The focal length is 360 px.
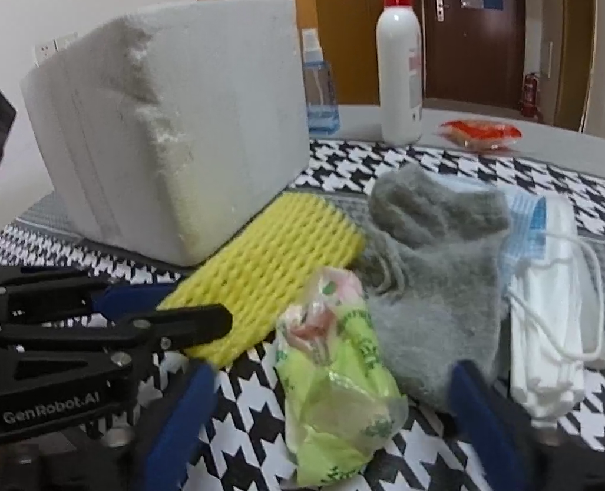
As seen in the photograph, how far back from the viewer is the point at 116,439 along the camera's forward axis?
0.070 metres

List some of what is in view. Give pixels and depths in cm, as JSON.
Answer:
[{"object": "crumpled green plastic bag", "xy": [337, 384], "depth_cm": 10.1}, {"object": "grey sock", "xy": [437, 278], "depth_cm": 15.4}]

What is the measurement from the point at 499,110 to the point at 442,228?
365.9cm

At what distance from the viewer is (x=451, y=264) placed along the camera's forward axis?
5.85 inches

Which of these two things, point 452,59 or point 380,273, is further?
point 452,59

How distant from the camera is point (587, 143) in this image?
34.6 centimetres

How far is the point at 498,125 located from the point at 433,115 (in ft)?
0.446

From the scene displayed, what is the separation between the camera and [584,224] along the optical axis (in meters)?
0.213

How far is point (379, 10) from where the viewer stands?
185.0 centimetres

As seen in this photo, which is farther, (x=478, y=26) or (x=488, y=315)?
(x=478, y=26)

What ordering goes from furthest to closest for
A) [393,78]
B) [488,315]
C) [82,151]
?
[393,78] > [82,151] > [488,315]

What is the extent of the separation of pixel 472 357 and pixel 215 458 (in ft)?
0.352

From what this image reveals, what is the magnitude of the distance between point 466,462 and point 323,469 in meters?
0.057

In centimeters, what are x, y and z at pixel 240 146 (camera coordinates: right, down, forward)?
(-4.2, -6.7, 23.5)

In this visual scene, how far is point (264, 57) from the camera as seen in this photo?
0.233 m

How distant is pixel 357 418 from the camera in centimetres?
9.7

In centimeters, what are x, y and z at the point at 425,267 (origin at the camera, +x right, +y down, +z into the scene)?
(5.7, 1.0, 16.0)

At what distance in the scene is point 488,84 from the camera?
3084 mm
